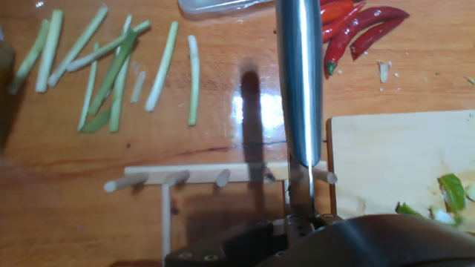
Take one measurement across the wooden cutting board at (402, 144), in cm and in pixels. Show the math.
Physical size ≈ 9.2 cm
Edge pixels: (401, 113), (405, 201)
Size in the image = √((405 - 401)² + (201 - 113)²) = 88 px
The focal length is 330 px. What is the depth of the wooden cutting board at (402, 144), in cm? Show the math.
Depth = focal length · physical size / size in the image = 330 · 9.2 / 88 = 34.5 cm
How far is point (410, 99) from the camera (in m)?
0.376
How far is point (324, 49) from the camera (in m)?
0.379
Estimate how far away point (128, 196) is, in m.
0.366
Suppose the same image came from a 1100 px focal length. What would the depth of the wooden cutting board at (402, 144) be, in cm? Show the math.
Depth = focal length · physical size / size in the image = 1100 · 9.2 / 88 = 115.0 cm
